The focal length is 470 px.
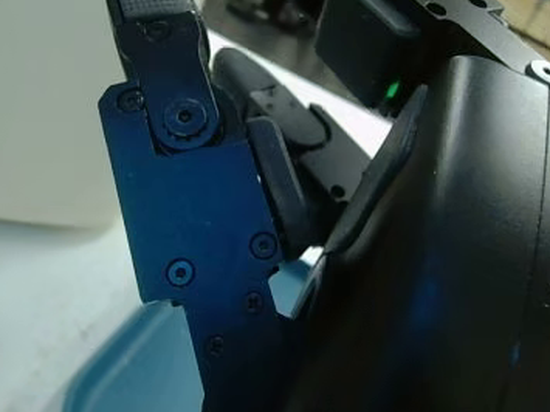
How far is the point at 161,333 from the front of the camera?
22.4cm

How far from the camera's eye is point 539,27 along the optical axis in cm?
245.8

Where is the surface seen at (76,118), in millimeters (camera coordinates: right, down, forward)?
(-89, -40, 214)

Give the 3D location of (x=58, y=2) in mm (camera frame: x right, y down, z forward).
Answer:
(-84, -79, 179)

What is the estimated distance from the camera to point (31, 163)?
222 mm

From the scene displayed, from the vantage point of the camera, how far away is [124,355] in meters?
0.207

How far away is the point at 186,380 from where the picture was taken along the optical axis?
8.29 inches

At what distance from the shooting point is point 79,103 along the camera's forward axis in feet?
0.684

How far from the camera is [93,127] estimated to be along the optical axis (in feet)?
0.718

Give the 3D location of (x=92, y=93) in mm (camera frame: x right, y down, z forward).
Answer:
(-81, -50, 207)

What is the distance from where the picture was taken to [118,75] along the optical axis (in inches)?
8.08

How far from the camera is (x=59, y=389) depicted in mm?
191

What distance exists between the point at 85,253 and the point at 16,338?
0.056 m
